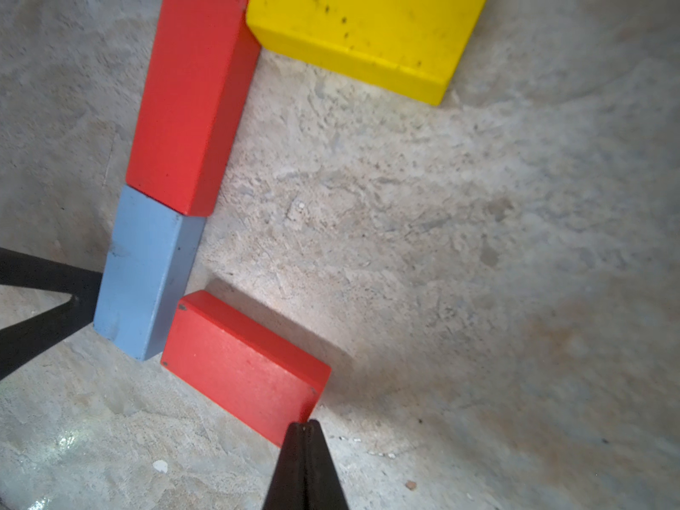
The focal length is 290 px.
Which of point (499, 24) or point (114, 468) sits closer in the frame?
point (499, 24)

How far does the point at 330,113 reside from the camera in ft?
0.320

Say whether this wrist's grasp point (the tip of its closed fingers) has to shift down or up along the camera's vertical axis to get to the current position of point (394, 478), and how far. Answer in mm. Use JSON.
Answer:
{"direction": "down", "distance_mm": 24}

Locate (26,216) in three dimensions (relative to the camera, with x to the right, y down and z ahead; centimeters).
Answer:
(-16.5, -2.0, 13.0)

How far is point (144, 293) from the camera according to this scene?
10.0 centimetres

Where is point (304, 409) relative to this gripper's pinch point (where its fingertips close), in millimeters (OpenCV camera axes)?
(0, -7, 1)

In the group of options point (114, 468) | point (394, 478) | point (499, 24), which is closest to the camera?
point (499, 24)

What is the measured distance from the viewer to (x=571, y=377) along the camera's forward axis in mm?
95

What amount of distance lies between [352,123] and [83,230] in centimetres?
13.4

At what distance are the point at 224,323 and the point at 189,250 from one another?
3.1 cm

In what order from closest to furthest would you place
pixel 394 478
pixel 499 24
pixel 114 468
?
pixel 499 24, pixel 394 478, pixel 114 468

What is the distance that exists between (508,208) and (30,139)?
0.682ft

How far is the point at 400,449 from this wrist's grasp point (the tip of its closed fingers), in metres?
0.040

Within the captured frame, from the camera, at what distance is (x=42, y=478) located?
0.152 m

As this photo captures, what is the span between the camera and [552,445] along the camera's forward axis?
9.8cm

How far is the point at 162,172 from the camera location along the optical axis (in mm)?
93

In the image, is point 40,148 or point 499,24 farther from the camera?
point 40,148

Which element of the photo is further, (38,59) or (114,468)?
(114,468)

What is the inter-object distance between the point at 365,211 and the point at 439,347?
0.049 m

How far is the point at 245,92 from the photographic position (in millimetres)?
97

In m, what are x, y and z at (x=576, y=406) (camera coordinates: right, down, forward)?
(0.071, 0.043, 0.096)

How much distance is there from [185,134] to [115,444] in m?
0.158

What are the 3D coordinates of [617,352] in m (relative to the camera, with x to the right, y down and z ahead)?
(0.078, 0.026, 0.093)

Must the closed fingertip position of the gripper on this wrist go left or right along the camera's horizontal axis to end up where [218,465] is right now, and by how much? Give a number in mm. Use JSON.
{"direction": "left", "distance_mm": 45}

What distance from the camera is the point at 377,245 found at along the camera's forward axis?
10.0 cm

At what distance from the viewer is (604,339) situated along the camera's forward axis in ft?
0.304

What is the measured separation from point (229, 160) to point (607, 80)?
112 millimetres
